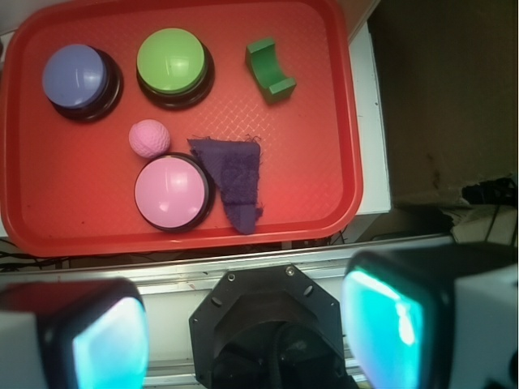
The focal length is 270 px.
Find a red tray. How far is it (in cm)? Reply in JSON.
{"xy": [49, 219], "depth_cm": 29.7}
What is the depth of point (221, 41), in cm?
30.9
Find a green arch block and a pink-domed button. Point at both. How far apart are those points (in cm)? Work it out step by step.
Green arch block: at (269, 70), depth ≈ 29.8 cm
Pink-domed button: at (171, 191), depth ≈ 26.7 cm
Difference across the image ≈ 17.1 cm
Depth difference = 29.8 − 26.7 = 3.1 cm
Distance = √(difference across the image² + depth difference²) = √(17.1² + 3.1²) = 17.4 cm
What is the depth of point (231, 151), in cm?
29.1
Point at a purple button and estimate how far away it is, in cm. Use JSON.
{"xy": [76, 79], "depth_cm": 27.3}
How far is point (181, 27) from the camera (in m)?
0.309
